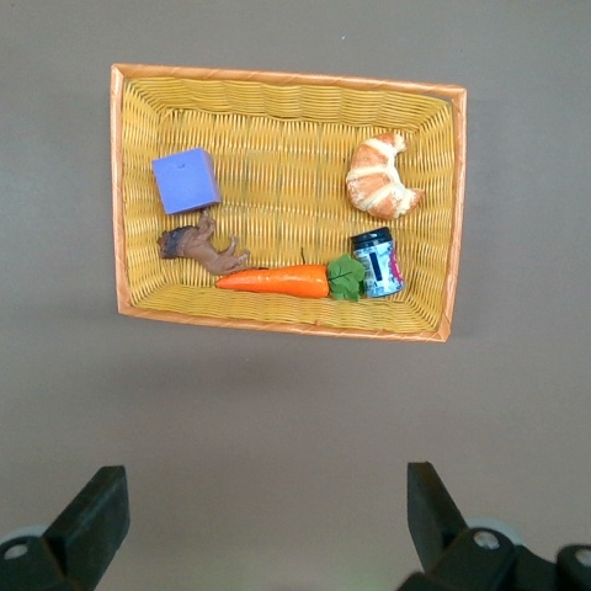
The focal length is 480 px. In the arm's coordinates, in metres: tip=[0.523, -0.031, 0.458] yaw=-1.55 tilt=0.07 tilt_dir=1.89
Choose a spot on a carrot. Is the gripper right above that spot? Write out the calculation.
Carrot: pixel (299, 280)
Where the gripper would land: (312, 297)
Offset right in the picture ≈ -0.015 m
Offset up in the picture ≈ 0.021 m
Picture right, in the arm's axes = (cos(yaw), sin(yaw)) = (cos(-1.55), sin(-1.55)) = (0.021, -1.000)
Picture up, in the arm's axes = (-sin(yaw), cos(yaw)) = (1.000, 0.021)
Move = offset right × picture right + offset up × picture up = -0.015 × (0.021, -1.000) + 0.021 × (1.000, 0.021) = (0.021, 0.015) m
Goal = tip + move = (0.523, -0.031) + (0.021, 0.015) = (0.544, -0.016) m
Length of the move = √(0.021² + 0.015²) = 0.026 m
Lined up (within 0.02 m)? 0.026 ≥ 0.02, so no
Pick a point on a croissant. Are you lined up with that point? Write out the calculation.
Croissant: pixel (378, 193)
Where the gripper would land: (312, 297)
Offset right in the picture ≈ 0.079 m
Offset up in the picture ≈ 0.123 m
Picture right, in the arm's axes = (cos(yaw), sin(yaw)) = (cos(-1.55), sin(-1.55)) = (0.021, -1.000)
Picture up, in the arm's axes = (-sin(yaw), cos(yaw)) = (1.000, 0.021)
Move = offset right × picture right + offset up × picture up = 0.079 × (0.021, -1.000) + 0.123 × (1.000, 0.021) = (0.125, -0.076) m
Goal = tip + move = (0.523, -0.031) + (0.125, -0.076) = (0.648, -0.107) m
Length of the move = √(0.125² + (-0.076)²) = 0.146 m
Lined up (within 0.02 m)? 0.146 ≥ 0.02, so no
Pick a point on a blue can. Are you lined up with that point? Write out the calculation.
Blue can: pixel (373, 246)
Where the gripper would land: (312, 297)
Offset right in the picture ≈ 0.074 m
Offset up in the picture ≈ 0.061 m
Picture right, in the arm's axes = (cos(yaw), sin(yaw)) = (cos(-1.55), sin(-1.55)) = (0.021, -1.000)
Picture up, in the arm's axes = (-sin(yaw), cos(yaw)) = (1.000, 0.021)
Move = offset right × picture right + offset up × picture up = 0.074 × (0.021, -1.000) + 0.061 × (1.000, 0.021) = (0.063, -0.073) m
Goal = tip + move = (0.523, -0.031) + (0.063, -0.073) = (0.586, -0.104) m
Length of the move = √(0.063² + (-0.073)²) = 0.096 m
Lined up (within 0.02 m)? 0.096 ≥ 0.02, so no
